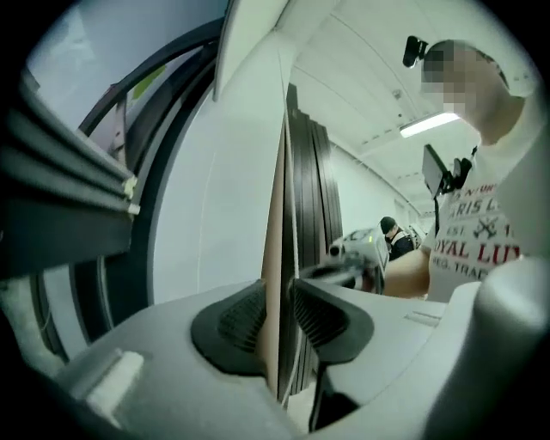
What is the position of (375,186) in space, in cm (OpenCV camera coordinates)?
(222.6, -71.9, 247.9)

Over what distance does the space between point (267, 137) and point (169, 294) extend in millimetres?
464

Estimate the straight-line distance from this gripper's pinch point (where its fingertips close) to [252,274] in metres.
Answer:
0.205

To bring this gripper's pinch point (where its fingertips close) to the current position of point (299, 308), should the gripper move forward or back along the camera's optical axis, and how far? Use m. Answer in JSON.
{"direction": "back", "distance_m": 0.021}

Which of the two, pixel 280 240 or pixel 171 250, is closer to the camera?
pixel 171 250

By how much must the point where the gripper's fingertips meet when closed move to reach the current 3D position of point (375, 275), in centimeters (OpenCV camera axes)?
(14.2, 3.2, 4.8)

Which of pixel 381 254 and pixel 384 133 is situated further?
pixel 384 133

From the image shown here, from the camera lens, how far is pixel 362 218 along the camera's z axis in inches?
84.10

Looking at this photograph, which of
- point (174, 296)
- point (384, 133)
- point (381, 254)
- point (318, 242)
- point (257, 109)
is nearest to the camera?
point (381, 254)

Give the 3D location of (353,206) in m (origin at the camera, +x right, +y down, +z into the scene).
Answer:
(1.339, -0.209, 2.058)

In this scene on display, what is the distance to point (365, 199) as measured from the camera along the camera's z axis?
2.249 m

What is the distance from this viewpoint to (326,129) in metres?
0.691

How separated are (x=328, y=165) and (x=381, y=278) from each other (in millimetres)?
638

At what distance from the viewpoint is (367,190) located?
2310mm

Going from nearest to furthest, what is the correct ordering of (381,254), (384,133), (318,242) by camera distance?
(381,254)
(318,242)
(384,133)

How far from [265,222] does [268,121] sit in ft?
0.991

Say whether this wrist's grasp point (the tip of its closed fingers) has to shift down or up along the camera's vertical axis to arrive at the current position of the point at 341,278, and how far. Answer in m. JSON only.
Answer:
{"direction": "down", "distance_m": 0.023}

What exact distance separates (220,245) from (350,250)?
0.254m

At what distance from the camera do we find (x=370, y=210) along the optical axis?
229.2 cm

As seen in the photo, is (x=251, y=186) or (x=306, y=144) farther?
(x=306, y=144)

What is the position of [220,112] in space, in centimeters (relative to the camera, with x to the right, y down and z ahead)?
(-15.4, -29.3, 28.0)

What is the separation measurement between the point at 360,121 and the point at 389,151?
1.055m

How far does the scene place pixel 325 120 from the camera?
1669 mm

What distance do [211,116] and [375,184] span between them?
3367 millimetres

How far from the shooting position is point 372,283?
0.163 metres

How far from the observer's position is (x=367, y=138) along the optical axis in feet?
5.894

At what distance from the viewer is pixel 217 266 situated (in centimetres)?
26.1
